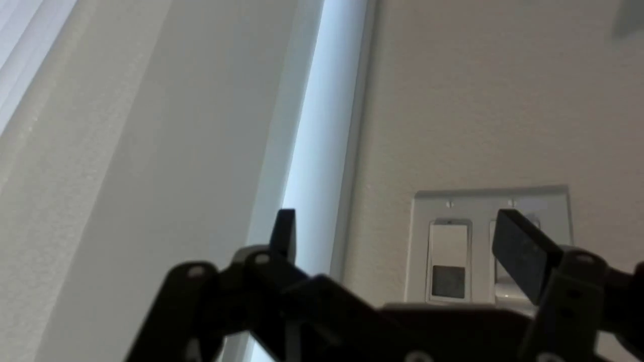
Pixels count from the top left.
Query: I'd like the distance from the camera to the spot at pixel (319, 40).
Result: About 401 mm.
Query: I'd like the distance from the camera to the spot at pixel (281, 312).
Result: About 98 mm.
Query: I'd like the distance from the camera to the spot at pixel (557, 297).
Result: About 90 mm.
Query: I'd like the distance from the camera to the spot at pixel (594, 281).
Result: About 103 mm.
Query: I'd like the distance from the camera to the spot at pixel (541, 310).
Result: About 85 mm.
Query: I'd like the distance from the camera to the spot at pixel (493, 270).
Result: About 271 mm.
